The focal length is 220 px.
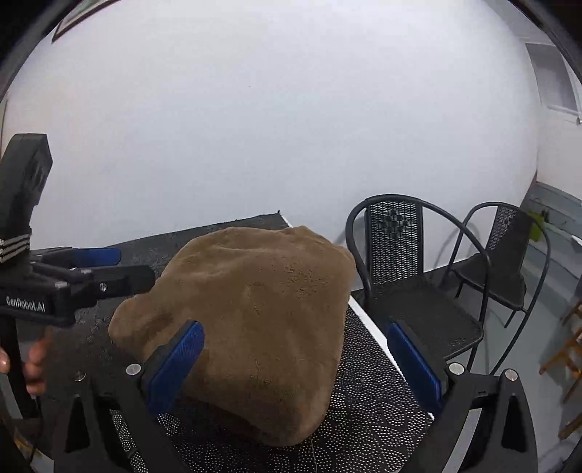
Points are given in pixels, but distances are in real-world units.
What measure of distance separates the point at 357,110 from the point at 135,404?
76.4cm

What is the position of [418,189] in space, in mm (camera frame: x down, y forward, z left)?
(-203, 683, -460)

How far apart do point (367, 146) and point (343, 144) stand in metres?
0.08

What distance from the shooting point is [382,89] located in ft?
1.79

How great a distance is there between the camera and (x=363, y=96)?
56.3 cm

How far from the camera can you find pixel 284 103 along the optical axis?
57.8cm

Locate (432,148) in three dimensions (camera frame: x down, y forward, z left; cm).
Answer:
(-34.7, 62.1, -50.9)

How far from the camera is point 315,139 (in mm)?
627

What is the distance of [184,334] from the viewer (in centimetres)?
8.7

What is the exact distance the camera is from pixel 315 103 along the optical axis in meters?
0.58

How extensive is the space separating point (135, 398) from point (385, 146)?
0.78 metres

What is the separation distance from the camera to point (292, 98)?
572 mm

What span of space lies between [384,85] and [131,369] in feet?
2.73

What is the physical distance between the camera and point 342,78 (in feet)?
1.77

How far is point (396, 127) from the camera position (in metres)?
0.60

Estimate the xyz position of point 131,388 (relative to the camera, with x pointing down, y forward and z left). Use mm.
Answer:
(44, 45, 49)
